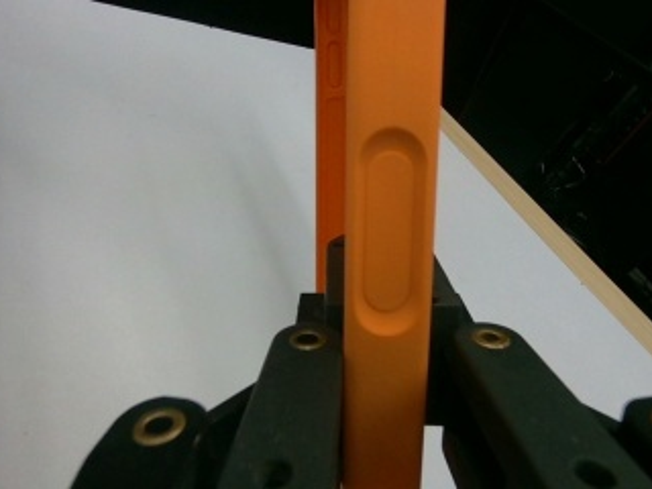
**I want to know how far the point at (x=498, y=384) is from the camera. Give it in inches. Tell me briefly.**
The camera is separated from the point at (x=498, y=384) by 2.4 inches.

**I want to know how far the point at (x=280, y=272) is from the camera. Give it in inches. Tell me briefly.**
The camera is separated from the point at (x=280, y=272) by 10.7 inches.

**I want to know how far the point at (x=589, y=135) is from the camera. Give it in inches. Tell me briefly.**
The camera is separated from the point at (x=589, y=135) by 69.1 inches.

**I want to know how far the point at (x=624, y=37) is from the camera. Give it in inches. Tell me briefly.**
The camera is separated from the point at (x=624, y=37) by 47.6 inches.

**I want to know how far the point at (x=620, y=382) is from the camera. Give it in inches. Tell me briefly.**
The camera is separated from the point at (x=620, y=382) by 12.4 inches.

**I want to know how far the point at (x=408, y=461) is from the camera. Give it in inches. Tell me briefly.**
The camera is separated from the point at (x=408, y=461) by 2.7 inches.

